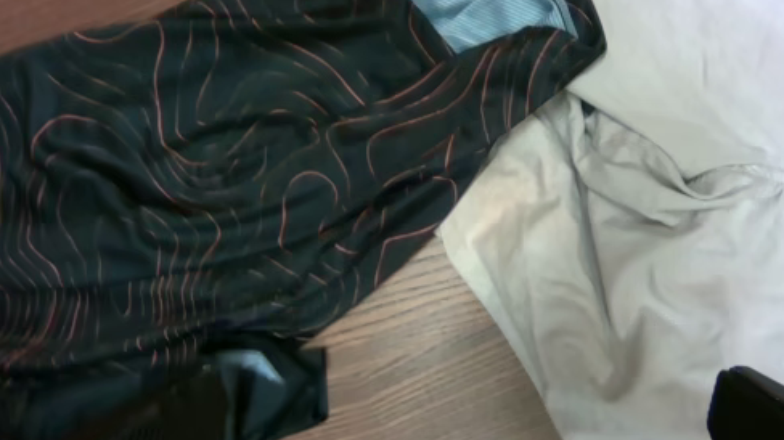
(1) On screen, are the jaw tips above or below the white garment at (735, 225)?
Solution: Below.
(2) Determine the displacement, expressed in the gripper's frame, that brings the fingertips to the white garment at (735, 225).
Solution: 6.3 in right / 2.9 in down / 8.3 in forward.
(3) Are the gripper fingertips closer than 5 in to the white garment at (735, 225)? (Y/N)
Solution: N.
